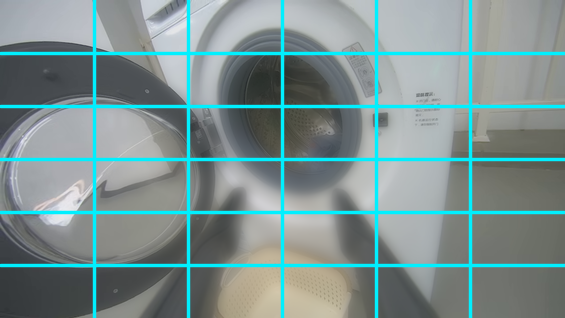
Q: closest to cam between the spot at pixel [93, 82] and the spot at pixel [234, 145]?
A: The spot at pixel [93, 82].
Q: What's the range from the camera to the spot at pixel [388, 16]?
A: 0.262 meters.
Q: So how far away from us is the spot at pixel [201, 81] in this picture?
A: 0.494 meters.
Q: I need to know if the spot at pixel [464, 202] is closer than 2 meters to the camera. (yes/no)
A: Yes.
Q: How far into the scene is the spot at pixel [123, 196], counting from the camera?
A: 0.435 meters.
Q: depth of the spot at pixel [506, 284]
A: 0.468 meters.
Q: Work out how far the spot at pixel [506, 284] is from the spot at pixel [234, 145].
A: 0.715 meters.
